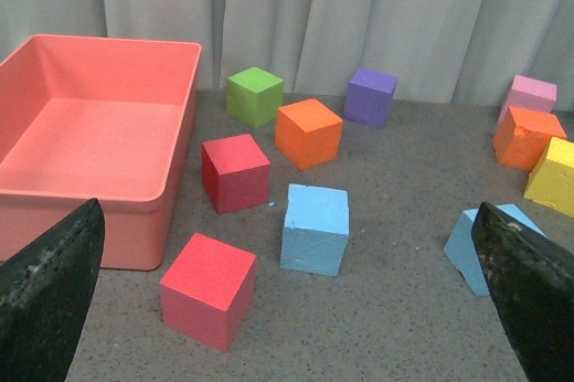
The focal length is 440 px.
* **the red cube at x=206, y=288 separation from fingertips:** 26.6 cm
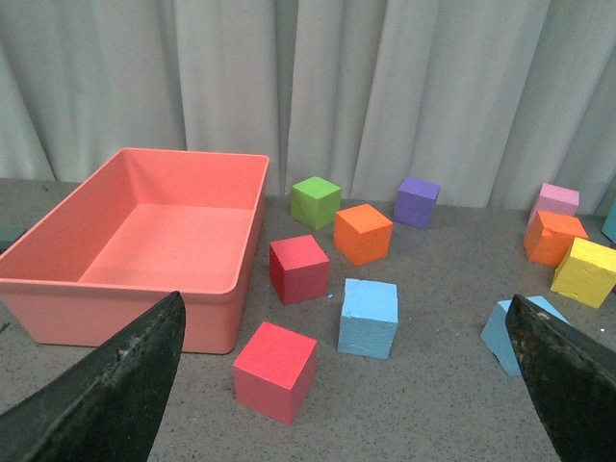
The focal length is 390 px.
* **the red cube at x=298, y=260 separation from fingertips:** 37.4 cm
